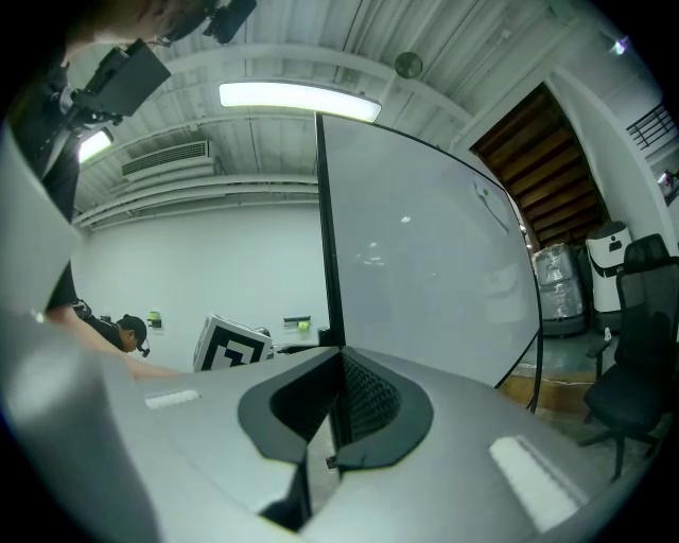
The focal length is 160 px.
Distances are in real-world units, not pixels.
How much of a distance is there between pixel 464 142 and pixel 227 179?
2.617 meters

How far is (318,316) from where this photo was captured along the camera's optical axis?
1810 millimetres

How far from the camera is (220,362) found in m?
0.124

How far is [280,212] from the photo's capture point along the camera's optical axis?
2010 millimetres

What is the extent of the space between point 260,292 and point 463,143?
9.369 ft

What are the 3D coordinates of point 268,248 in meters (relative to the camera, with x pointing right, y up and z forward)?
(-0.890, 0.258, 1.870)

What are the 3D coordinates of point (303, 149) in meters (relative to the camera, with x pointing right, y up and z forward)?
(-0.434, 1.412, 1.591)

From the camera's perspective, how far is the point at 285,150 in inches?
61.30

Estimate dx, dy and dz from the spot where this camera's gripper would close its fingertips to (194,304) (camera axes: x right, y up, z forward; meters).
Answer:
(-1.751, -0.373, 1.400)

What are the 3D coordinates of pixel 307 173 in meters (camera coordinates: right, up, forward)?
(-0.467, 1.326, 1.989)

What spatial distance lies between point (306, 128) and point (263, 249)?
145.6cm

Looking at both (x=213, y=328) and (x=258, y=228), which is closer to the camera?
(x=213, y=328)

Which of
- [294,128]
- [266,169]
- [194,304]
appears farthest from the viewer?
[266,169]

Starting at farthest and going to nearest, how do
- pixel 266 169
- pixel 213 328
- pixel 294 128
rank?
pixel 266 169 > pixel 294 128 > pixel 213 328

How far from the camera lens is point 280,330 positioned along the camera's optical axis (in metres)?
1.671

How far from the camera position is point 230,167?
5.254ft

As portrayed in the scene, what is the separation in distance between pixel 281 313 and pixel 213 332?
1744 millimetres

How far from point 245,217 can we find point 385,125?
2019mm

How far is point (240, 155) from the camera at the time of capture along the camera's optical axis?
1.477m

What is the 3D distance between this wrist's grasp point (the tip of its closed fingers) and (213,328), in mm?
121

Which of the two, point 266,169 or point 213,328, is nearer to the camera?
point 213,328

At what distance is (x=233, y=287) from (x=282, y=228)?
948 millimetres

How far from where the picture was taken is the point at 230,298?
1.632 meters

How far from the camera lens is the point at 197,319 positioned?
1.477 meters

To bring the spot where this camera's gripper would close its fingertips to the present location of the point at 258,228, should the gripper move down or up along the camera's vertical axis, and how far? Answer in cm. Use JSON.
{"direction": "up", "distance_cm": 58.1}

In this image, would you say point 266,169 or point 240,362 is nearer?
point 240,362
